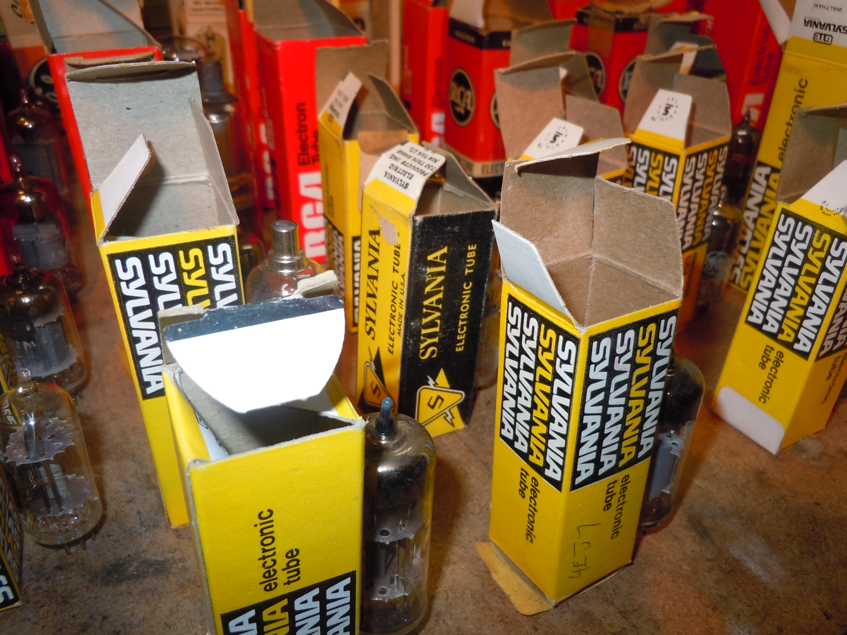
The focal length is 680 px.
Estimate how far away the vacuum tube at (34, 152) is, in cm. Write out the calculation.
Opposite edges: (21, 89), (61, 197)
Physical size: about 5.5 cm
Apparent size = sqrt((61 - 21)^2 + (197 - 89)^2) = 115 px
Distance from the camera = focal length * physical size / apparent size = 680 * 5.5 / 115 = 32.5 cm
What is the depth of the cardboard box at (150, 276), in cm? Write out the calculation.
Opposite edges: (91, 66), (182, 526)
Physical size: about 11.4 cm
Apparent size = sqrt((182 - 91)^2 + (526 - 66)^2) = 469 px
Distance from the camera = focal length * physical size / apparent size = 680 * 11.4 / 469 = 16.5 cm
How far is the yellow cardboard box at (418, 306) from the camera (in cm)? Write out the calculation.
Opposite edges: (434, 146), (410, 416)
Physical size: about 8.3 cm
Apparent size = sqrt((434 - 410)^2 + (416 - 146)^2) = 271 px
Distance from the camera = focal length * physical size / apparent size = 680 * 8.3 / 271 = 20.8 cm
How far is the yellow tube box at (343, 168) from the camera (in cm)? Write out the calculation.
Opposite edges: (335, 48), (356, 331)
Physical size: about 10.6 cm
Apparent size = sqrt((356 - 335)^2 + (331 - 48)^2) = 284 px
Distance from the camera = focal length * physical size / apparent size = 680 * 10.6 / 284 = 25.4 cm
